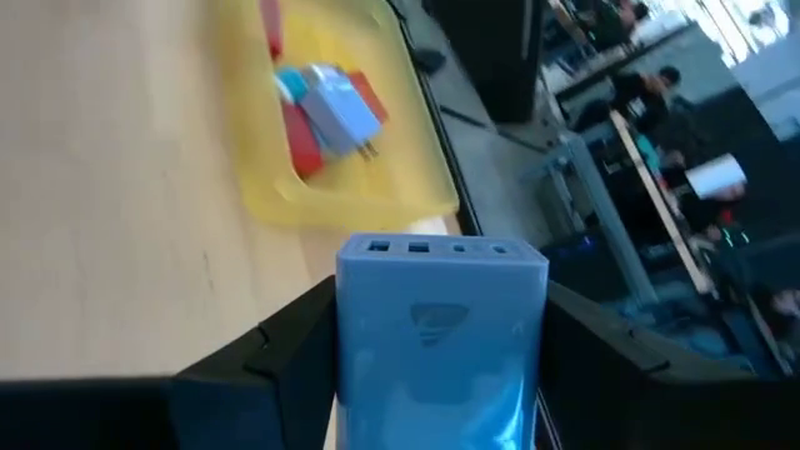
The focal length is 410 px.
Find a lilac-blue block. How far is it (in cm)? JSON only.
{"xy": [440, 338], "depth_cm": 8.6}
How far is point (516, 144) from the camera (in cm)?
353.8
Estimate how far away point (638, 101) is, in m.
3.435
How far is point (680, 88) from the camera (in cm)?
384.9
